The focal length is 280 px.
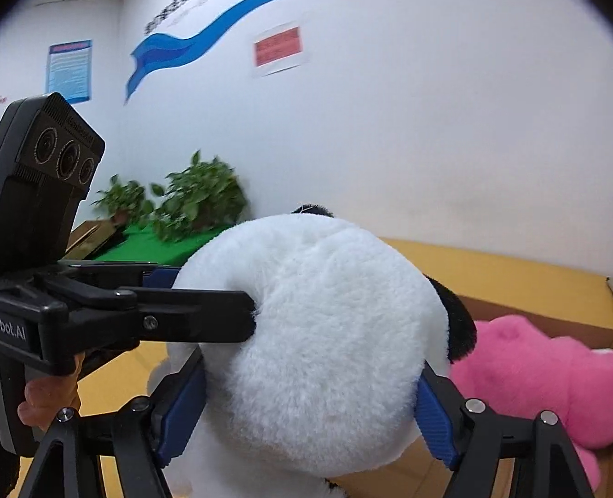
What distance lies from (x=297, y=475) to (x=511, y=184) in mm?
883

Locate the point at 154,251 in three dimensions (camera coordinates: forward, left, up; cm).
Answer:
(108.8, 65.0, 0.0)

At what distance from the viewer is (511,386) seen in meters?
0.225

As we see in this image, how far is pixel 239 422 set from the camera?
0.089 m

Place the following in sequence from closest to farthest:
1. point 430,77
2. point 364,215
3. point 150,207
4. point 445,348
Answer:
1. point 445,348
2. point 430,77
3. point 364,215
4. point 150,207

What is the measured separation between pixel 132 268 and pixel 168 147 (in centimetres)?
164.0

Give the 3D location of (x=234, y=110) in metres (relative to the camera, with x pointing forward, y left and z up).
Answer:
(1.112, 0.315, 0.614)

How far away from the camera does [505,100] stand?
0.582 metres

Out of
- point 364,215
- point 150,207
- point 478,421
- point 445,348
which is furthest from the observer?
point 150,207

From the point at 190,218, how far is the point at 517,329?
1.141 metres

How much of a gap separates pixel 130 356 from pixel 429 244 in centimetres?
87.3

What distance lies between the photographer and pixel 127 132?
1716 millimetres

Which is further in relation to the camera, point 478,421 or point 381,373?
point 381,373

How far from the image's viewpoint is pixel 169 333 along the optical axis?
0.235 feet

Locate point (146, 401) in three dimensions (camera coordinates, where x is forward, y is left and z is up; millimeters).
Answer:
(66, 49, -45)

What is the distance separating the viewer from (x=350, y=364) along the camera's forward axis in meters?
0.090

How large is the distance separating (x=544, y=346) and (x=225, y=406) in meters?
0.336

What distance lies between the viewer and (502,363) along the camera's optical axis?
238 millimetres

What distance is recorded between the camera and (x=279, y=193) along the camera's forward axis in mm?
1148

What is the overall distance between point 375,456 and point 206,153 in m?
1.440

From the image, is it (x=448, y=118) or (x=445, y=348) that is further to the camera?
(x=448, y=118)

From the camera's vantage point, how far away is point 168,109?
4.449 ft
